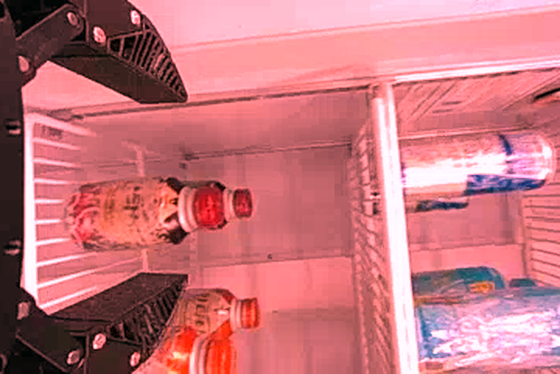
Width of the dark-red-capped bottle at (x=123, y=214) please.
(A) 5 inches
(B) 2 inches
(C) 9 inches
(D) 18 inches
(B)
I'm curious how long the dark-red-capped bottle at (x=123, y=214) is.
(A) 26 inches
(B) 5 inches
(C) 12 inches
(B)
